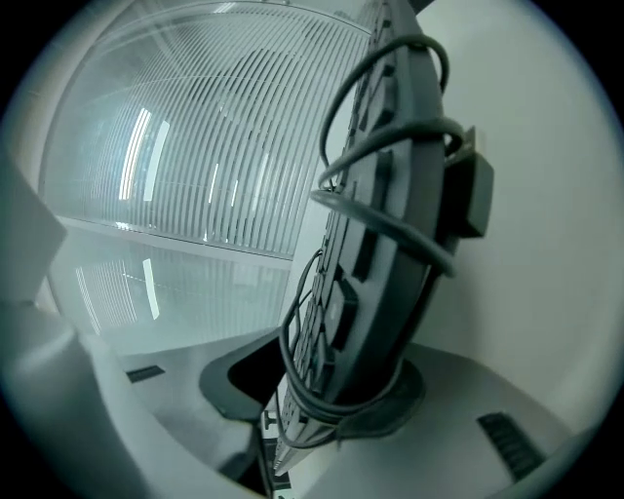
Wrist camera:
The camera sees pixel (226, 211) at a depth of 356 mm.
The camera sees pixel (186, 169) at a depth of 294 mm.
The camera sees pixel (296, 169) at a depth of 368 mm.
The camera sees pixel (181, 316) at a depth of 387 mm.
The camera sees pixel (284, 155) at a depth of 349 mm.
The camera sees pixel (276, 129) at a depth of 322 mm.
